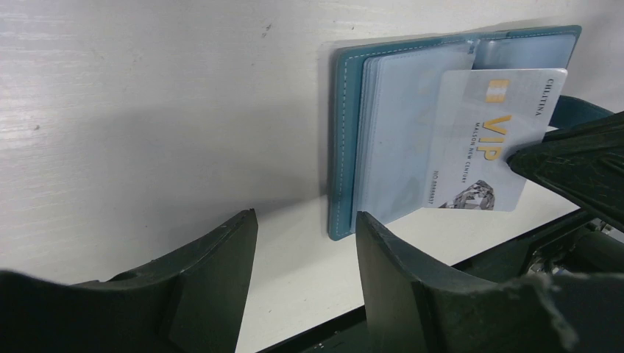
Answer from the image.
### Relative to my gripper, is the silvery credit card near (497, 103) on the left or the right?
right

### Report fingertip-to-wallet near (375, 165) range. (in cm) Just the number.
4.2

